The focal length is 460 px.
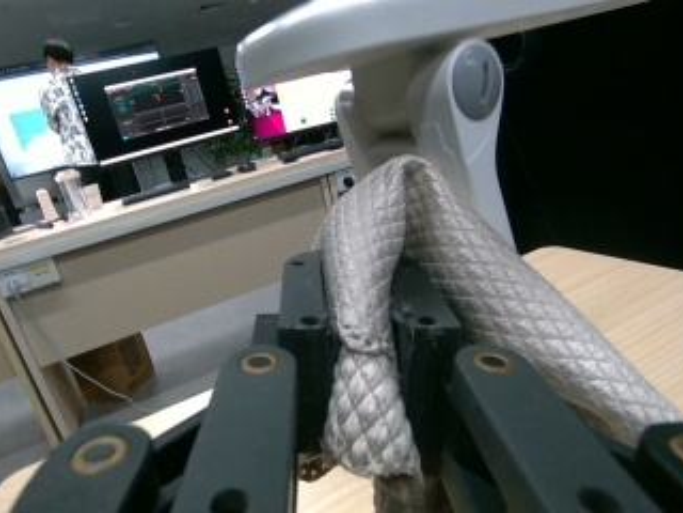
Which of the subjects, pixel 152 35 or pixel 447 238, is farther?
pixel 152 35

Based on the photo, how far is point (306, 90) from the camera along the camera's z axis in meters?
2.06

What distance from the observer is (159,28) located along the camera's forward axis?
17.292ft

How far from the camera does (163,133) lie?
6.250 feet

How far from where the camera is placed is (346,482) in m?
0.38

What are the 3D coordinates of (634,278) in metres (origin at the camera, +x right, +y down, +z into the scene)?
(0.365, 0.028, 0.600)

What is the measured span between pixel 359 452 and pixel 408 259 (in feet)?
0.14

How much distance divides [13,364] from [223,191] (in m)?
0.90

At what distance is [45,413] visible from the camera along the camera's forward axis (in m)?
1.52

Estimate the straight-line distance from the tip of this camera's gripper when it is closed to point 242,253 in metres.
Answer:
1.66

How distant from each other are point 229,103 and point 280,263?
2.533 ft

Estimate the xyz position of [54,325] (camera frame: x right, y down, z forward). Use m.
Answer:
(-0.971, 0.235, 1.495)

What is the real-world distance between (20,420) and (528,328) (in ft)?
7.71

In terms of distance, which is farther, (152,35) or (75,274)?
(152,35)

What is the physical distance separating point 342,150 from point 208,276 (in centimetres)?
71.9

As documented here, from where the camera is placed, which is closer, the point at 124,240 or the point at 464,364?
the point at 464,364

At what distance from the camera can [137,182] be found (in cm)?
197.3

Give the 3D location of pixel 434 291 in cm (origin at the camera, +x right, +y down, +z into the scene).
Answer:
(1.7, 0.7, 8.9)

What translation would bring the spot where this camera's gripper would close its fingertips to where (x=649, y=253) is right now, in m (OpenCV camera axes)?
(0.862, -0.017, 1.238)

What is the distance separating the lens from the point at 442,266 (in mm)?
96

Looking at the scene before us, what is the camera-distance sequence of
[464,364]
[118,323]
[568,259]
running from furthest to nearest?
[118,323]
[568,259]
[464,364]

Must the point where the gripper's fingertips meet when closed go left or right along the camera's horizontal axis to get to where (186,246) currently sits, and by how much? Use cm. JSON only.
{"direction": "left", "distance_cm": 55.8}

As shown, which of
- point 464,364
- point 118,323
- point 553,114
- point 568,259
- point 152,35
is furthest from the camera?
point 152,35

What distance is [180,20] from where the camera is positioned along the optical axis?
17.593ft

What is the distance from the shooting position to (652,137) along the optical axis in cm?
124.0

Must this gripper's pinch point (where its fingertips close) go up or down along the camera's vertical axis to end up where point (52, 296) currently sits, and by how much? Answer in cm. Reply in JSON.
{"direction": "down", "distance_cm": 12.3}

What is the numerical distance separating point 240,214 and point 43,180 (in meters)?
3.59
